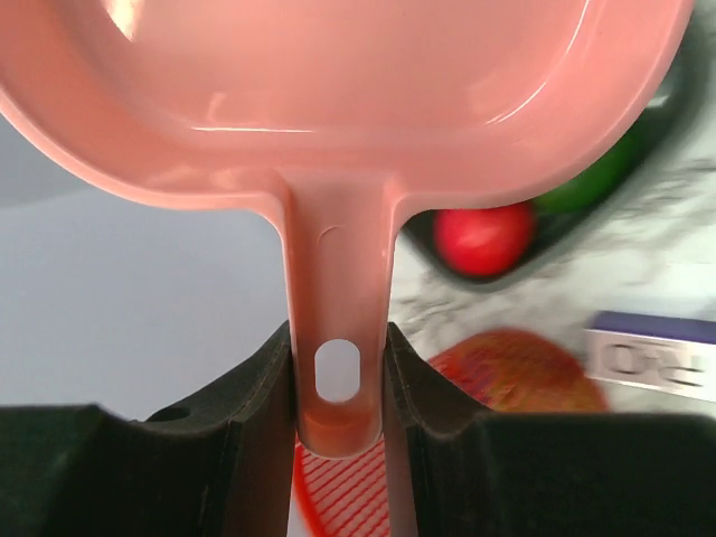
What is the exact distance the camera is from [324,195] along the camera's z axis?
98 mm

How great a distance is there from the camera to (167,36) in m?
0.102

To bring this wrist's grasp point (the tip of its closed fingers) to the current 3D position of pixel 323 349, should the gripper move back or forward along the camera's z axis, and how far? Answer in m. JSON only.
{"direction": "back", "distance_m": 0.033}

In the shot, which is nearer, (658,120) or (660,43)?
(660,43)

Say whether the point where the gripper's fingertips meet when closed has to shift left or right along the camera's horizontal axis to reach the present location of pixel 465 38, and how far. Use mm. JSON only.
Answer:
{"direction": "right", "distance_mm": 32}

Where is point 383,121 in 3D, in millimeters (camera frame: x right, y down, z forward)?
(6, -40, 116)

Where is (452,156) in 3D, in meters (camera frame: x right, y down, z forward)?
(0.023, -0.030, 0.111)

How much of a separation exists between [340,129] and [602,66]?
63 mm

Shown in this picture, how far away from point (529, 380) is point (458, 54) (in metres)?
0.312

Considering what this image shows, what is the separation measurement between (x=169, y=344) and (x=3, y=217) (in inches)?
8.56

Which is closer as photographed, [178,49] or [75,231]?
[178,49]

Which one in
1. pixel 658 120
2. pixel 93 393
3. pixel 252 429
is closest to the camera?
pixel 252 429

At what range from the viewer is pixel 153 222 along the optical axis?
53.2cm

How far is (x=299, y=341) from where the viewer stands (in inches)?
4.54

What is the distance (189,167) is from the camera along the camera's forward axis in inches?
4.01

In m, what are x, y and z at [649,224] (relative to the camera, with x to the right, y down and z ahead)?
(0.219, -0.038, 0.330)

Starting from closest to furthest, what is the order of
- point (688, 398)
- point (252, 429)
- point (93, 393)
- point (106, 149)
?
point (252, 429) → point (106, 149) → point (688, 398) → point (93, 393)

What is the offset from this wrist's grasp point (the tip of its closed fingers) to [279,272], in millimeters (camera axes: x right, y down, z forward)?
(-101, -21, 424)

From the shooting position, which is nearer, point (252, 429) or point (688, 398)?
point (252, 429)

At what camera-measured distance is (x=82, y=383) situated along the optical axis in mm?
401

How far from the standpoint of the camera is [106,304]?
0.451 metres

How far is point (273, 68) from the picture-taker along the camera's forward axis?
0.108 m

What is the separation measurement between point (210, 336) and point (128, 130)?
0.409m

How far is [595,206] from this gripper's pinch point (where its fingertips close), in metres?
0.240

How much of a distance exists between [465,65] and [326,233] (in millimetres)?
57

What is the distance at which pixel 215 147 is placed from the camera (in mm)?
110

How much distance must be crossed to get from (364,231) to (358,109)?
36 mm
